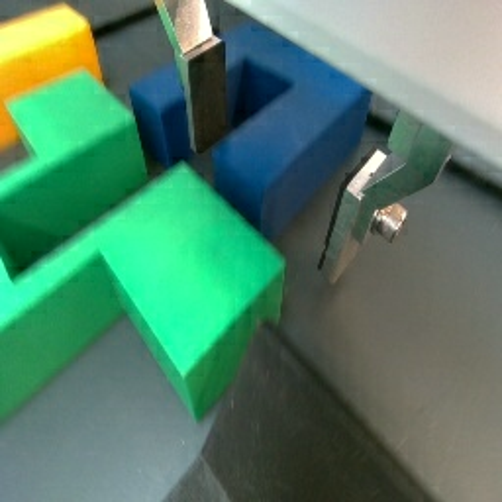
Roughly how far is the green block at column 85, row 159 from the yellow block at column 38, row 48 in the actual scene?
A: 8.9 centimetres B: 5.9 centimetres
A

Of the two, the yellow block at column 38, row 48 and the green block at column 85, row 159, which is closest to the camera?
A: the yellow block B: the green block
B

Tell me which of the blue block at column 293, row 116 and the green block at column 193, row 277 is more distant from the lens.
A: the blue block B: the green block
A

